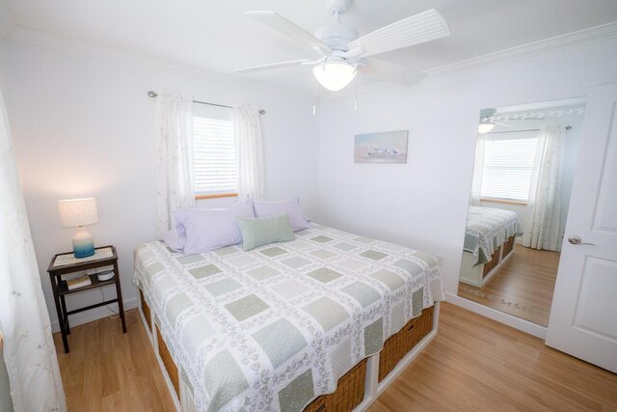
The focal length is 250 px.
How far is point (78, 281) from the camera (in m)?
2.04
